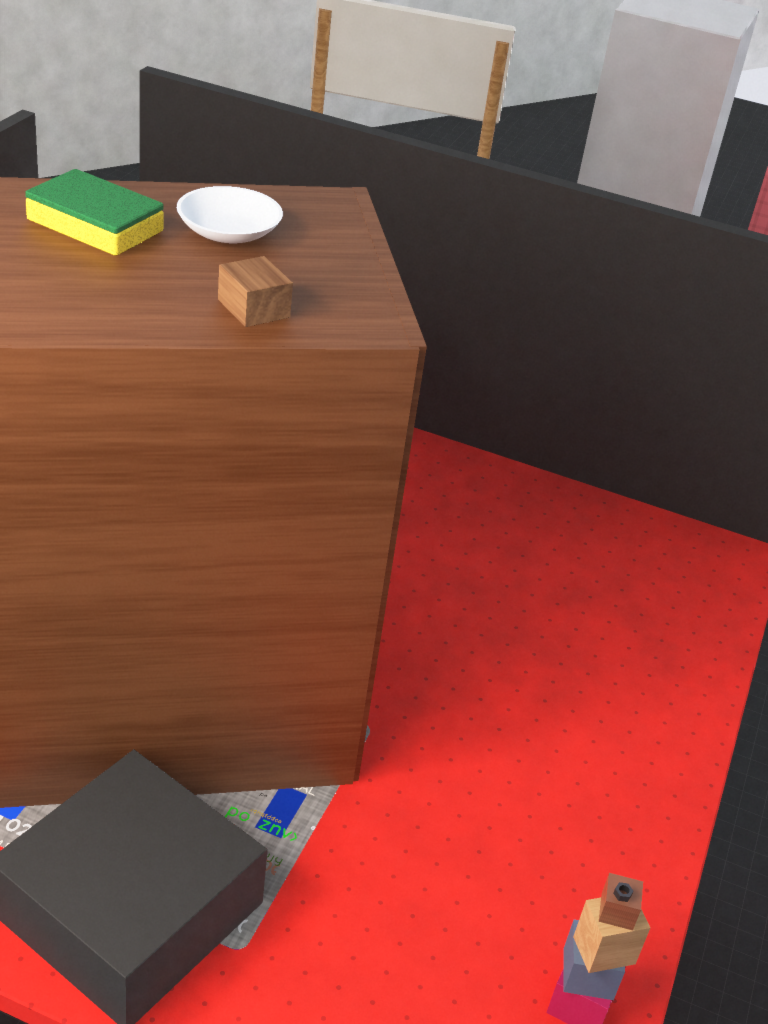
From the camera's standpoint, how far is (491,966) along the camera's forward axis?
1164mm

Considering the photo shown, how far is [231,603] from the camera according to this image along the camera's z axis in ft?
3.686

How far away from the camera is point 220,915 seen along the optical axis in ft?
3.681

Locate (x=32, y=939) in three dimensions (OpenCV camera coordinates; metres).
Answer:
(-0.298, 0.363, 1.114)

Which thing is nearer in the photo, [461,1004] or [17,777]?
[461,1004]

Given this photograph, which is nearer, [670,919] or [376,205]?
[670,919]

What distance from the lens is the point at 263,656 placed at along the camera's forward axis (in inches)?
46.10

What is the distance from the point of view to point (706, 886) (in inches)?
83.24

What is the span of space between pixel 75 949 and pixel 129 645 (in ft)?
0.824

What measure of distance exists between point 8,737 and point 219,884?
0.239m

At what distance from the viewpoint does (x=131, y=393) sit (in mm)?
973

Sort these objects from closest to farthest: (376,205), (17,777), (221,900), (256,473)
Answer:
1. (256,473)
2. (221,900)
3. (17,777)
4. (376,205)

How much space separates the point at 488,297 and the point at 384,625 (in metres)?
0.450

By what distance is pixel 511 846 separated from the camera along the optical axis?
1.270 metres

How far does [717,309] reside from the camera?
1545 mm

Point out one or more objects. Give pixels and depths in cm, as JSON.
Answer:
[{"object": "block", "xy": [617, 908], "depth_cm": 103.2}]

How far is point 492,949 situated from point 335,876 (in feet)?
0.518

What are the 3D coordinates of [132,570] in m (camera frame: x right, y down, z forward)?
(-0.207, 0.048, 1.081)
